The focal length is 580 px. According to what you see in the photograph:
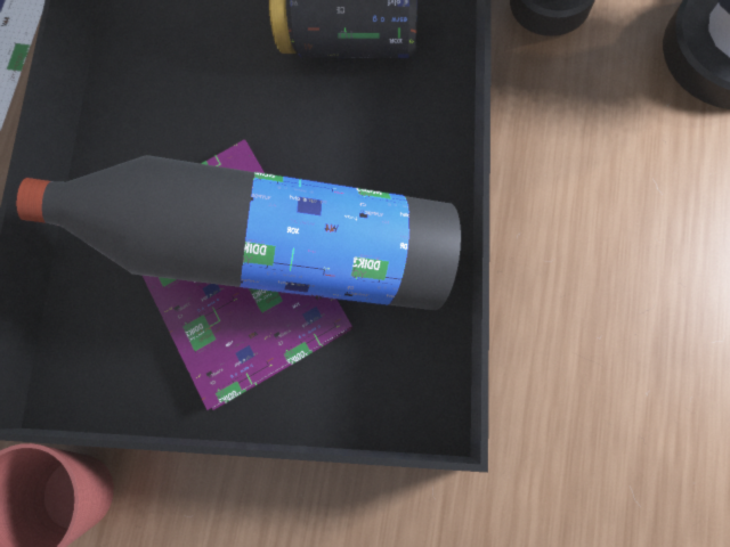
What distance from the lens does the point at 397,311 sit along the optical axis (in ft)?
1.654

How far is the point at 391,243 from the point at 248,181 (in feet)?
0.366

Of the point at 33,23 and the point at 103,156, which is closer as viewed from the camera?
the point at 103,156

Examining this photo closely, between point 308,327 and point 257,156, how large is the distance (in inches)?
6.97

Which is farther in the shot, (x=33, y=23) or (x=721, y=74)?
(x=33, y=23)

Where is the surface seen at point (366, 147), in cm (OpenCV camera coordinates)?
(0.2, -11.9, 54.3)

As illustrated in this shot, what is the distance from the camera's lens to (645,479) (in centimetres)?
46.0

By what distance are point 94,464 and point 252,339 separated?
162 mm

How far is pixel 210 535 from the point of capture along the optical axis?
1.559 ft

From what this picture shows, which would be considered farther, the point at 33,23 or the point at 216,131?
the point at 33,23

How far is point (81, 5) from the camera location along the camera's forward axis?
0.571m

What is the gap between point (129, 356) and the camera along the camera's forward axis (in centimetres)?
51.3

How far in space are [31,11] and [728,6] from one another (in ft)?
6.062

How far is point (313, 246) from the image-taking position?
0.406 meters

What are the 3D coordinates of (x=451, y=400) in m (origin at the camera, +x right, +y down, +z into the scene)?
(0.072, 0.107, 0.483)

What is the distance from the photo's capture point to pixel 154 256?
1.298 ft

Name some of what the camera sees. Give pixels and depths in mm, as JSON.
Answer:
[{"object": "bottle", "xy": [257, 230], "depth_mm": 398}, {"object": "cup", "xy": [50, 496], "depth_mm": 489}]

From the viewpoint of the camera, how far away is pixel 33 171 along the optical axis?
0.509m
